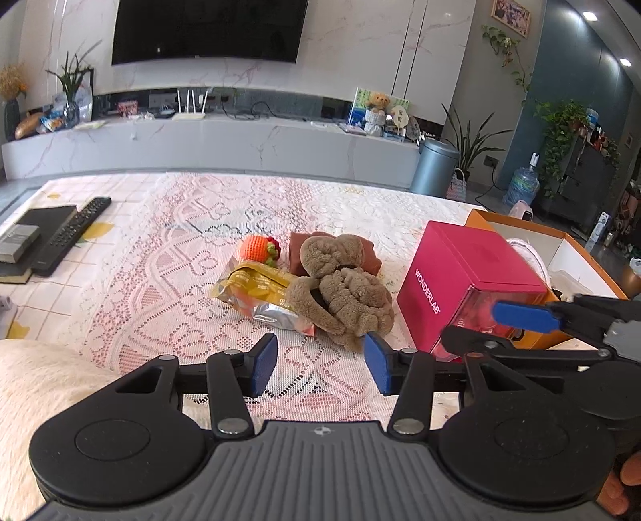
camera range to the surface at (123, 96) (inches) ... 55.6
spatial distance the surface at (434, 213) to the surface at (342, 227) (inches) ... 10.7
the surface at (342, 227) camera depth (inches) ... 19.8
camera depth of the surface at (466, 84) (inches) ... 68.0
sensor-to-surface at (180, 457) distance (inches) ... 1.9
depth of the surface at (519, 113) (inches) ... 73.8
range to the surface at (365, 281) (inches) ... 11.4
